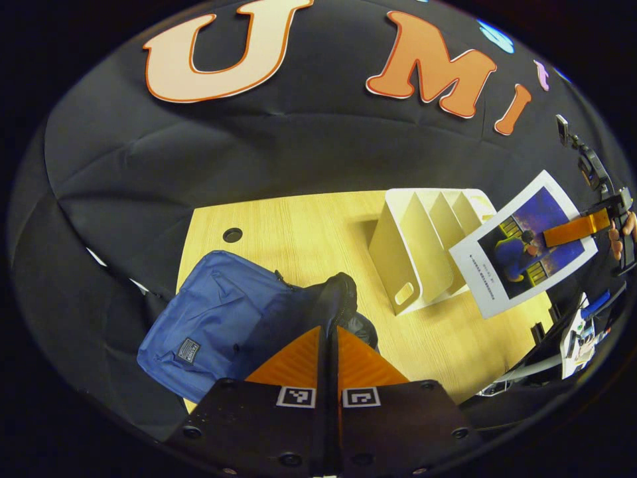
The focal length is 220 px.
[request] Find the depth of the pale wooden counter seen at (x=302, y=239). Give it in m.
[reply] 0.579
[request] Of the two, point (x=451, y=385) and point (x=255, y=379), which one is farther back?
[reply] point (x=451, y=385)
[request] I'd like the distance from the camera to point (x=264, y=255). Give it in m.
[reply] 0.539
[request] Range to point (x=278, y=221)? Give it in m.
[reply] 0.616
[request] Distance between the pale wooden counter seen at (x=302, y=239) and point (x=451, y=385) please
Give it in m.
[reply] 0.599
[request] Would you say point (x=420, y=369) lies more than 0.2 m from where the camera is? Yes or no?
[reply] Yes.
[request] Depth estimate for point (x=176, y=222), please. Give it in m.
[reply] 0.591
[request] Quick one: depth of point (x=290, y=192)? Give it in m.
[reply] 0.657
